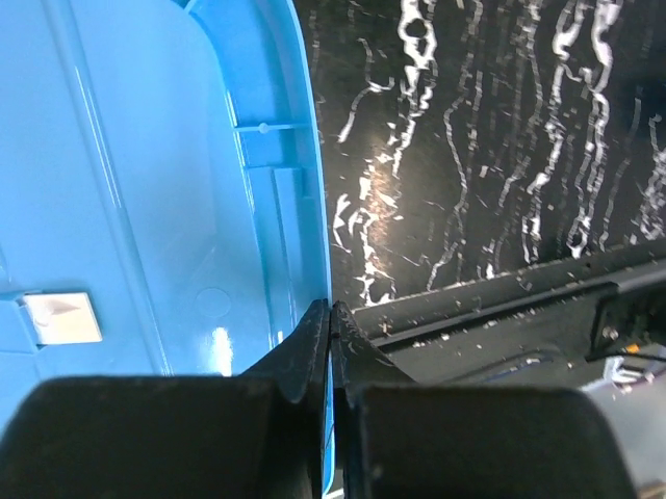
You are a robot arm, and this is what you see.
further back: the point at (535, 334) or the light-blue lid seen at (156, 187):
point at (535, 334)
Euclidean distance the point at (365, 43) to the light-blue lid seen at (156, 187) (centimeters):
15
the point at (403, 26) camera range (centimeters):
24
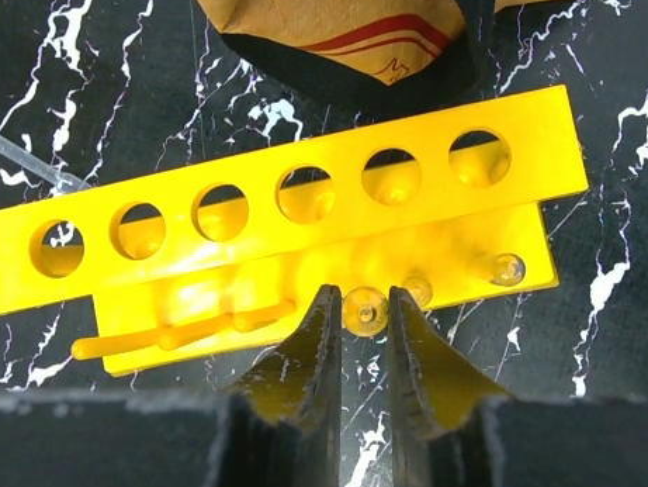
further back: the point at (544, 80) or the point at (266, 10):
point at (544, 80)
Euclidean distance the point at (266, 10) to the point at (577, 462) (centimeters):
13
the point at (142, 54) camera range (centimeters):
31
